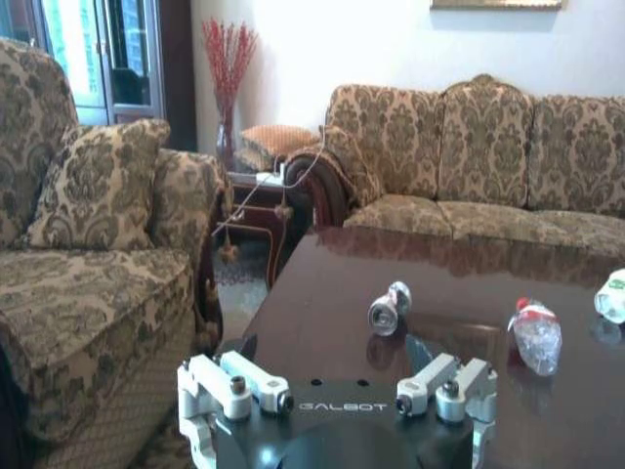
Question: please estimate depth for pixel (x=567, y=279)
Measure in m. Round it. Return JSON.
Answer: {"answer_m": 0.8}

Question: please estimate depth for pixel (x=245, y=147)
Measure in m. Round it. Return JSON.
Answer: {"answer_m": 2.1}

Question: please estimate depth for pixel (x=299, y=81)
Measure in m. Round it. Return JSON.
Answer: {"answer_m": 2.4}

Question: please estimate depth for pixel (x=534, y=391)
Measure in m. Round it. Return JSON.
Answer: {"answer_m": 0.5}

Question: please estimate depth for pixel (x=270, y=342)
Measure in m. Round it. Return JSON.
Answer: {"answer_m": 0.5}

